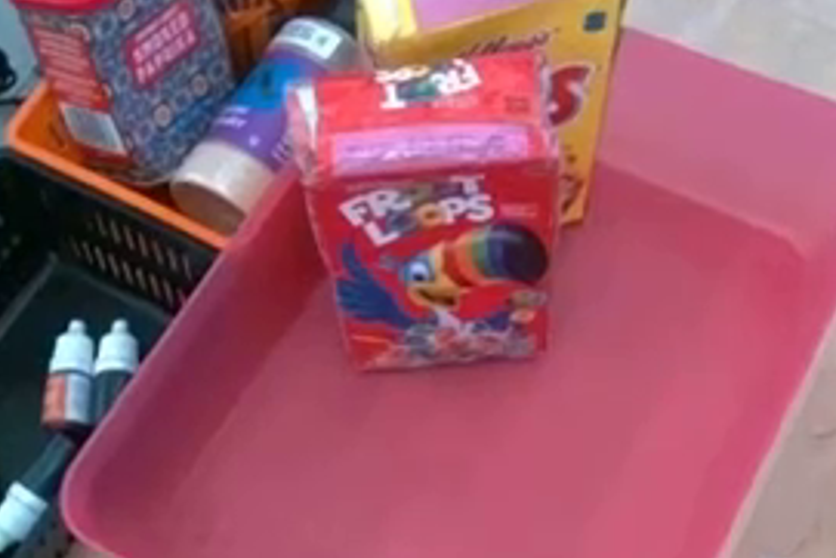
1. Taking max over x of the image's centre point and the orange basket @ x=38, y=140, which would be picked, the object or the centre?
the centre
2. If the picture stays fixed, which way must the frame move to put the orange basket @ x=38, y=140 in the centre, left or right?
left
